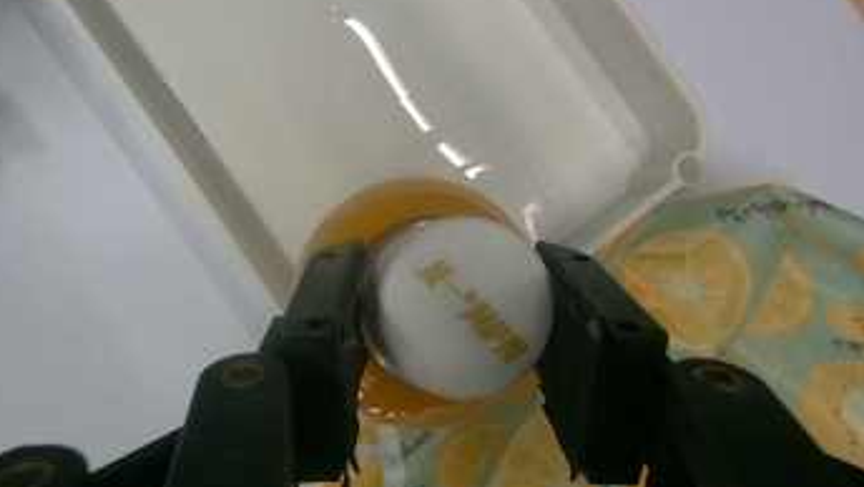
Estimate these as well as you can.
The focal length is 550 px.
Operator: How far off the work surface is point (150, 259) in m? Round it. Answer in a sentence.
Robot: Point (150, 259) is 0.00 metres above the work surface.
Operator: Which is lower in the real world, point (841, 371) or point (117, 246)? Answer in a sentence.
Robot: Of point (841, 371) and point (117, 246), point (117, 246) is lower.
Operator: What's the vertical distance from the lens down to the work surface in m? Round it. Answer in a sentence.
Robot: The camera is 0.26 metres above the work surface.
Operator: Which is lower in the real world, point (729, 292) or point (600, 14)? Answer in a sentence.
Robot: Of point (729, 292) and point (600, 14), point (600, 14) is lower.
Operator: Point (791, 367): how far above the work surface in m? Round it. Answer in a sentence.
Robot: Point (791, 367) is 0.06 metres above the work surface.
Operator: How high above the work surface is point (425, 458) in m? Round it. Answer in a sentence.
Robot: Measured up from the work surface, point (425, 458) is at 0.06 metres.
